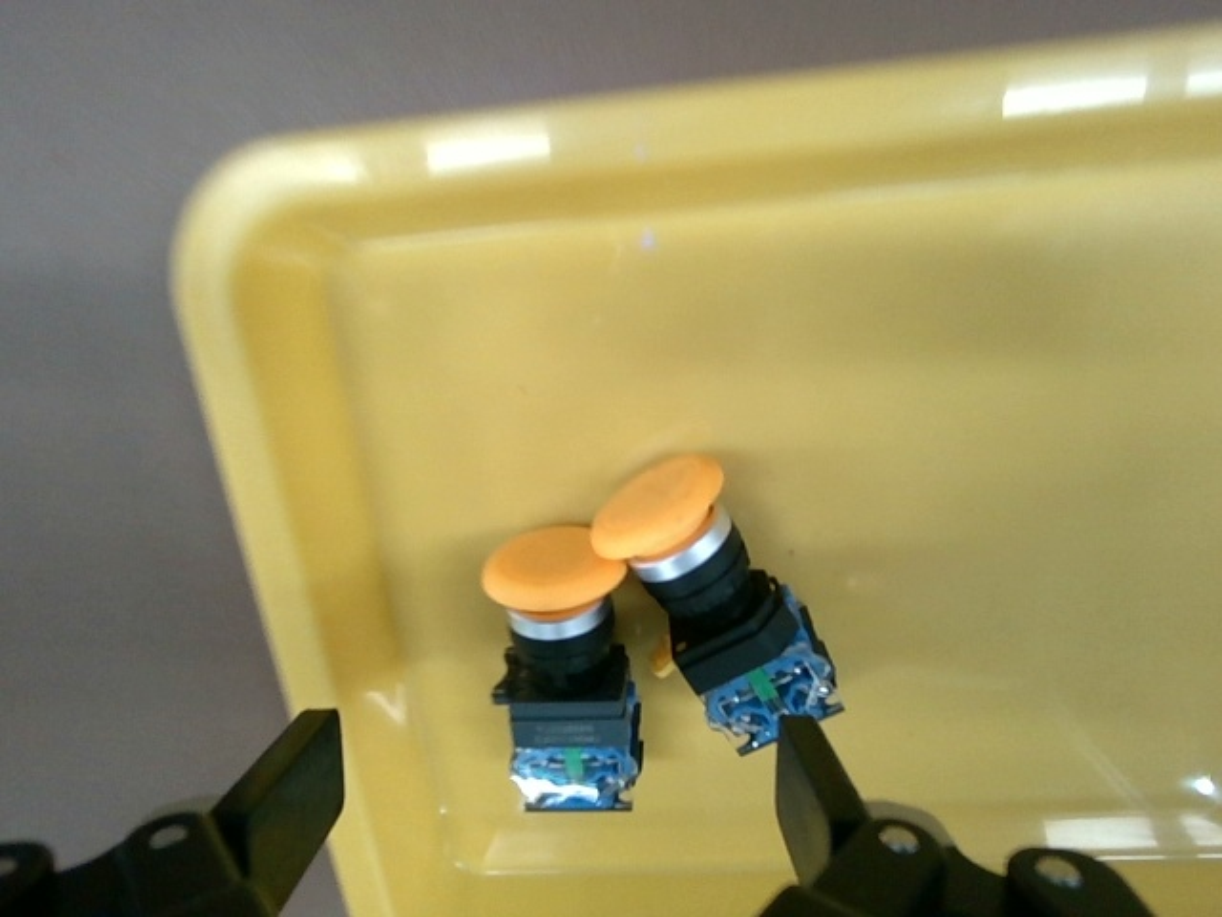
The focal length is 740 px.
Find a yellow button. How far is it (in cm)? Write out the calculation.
Position in the image: (659, 507)
Opposite edges: (606, 556), (713, 461)
Span in the image = √((713 - 606)² + (556 - 461)²) = 143 px
Physical span ≈ 3.7 cm
Distance = focal length × physical span / span in the image = 740 × 3.7 / 143 = 19.1 cm
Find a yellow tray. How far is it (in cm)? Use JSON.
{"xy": [919, 291], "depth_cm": 19.2}
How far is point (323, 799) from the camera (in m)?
0.140
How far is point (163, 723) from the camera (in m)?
0.252
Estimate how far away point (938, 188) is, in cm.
18.3
